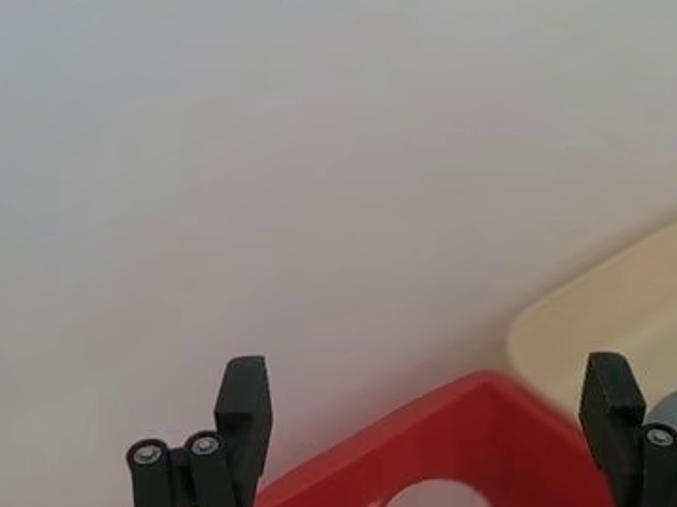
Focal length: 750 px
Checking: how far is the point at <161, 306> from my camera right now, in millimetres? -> 373
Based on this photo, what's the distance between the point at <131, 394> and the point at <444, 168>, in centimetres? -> 21.4
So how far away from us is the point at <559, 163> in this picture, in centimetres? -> 49.5
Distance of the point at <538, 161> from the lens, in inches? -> 19.0
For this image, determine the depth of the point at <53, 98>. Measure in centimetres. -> 31.3
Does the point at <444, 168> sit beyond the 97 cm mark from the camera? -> no
